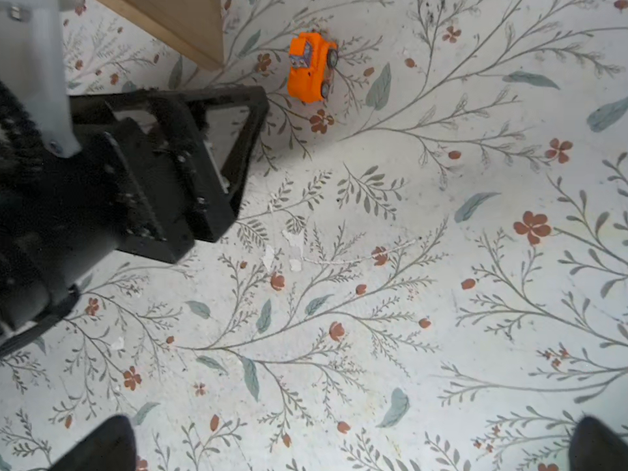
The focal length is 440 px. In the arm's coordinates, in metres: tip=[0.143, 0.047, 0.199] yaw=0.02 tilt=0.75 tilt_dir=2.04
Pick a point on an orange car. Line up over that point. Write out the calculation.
Orange car: at (313, 55)
Going straight down, the gripper lands at: (467, 337)
Gap right in the picture ~ -0.094 m
Gap up in the picture ~ 0.181 m
Picture right, in the arm's axes = (cos(yaw), sin(yaw)) = (cos(0.02), sin(0.02)) = (1.000, 0.020)
Picture up, in the arm's axes = (-sin(yaw), cos(yaw)) = (-0.020, 1.000)
Move = gap right * picture right + gap up * picture up = -0.094 * (1.000, 0.020) + 0.181 * (-0.020, 1.000) = (-0.098, 0.179) m
Target = tip + move = (0.143, 0.047) + (-0.098, 0.179) = (0.045, 0.226) m
Length of the move = sqrt((-0.098)**2 + 0.179**2) = 0.204 m
Lined up before moving (within 0.02 m)? 0.204 >= 0.02, so no
